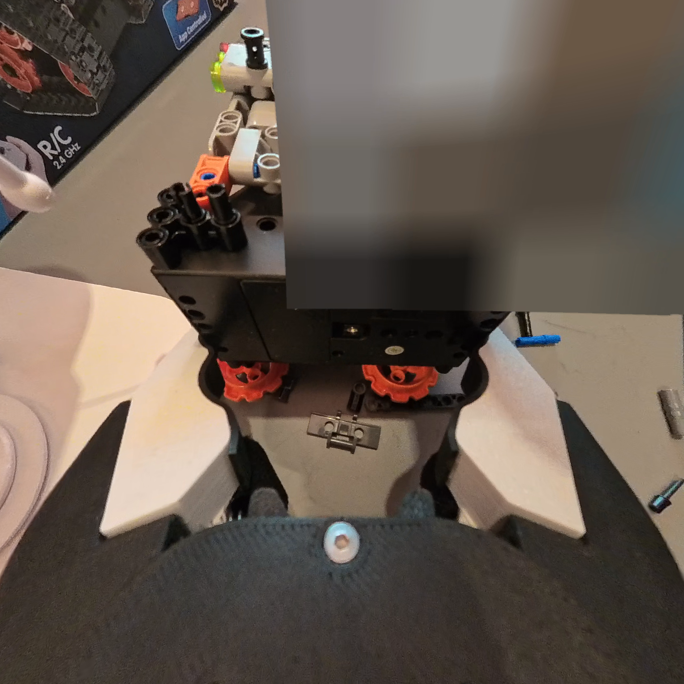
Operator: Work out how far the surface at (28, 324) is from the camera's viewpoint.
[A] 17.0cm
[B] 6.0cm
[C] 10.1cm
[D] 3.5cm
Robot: A
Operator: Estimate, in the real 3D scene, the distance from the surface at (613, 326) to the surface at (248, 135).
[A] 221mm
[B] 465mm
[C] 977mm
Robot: A
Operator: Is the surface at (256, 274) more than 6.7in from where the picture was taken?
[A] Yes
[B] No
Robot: B
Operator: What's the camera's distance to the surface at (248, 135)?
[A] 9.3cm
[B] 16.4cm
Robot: A
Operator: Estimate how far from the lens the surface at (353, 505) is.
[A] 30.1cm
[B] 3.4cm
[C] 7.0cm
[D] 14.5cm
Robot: D
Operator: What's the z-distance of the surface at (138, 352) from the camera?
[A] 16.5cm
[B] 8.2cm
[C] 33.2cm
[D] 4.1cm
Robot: A
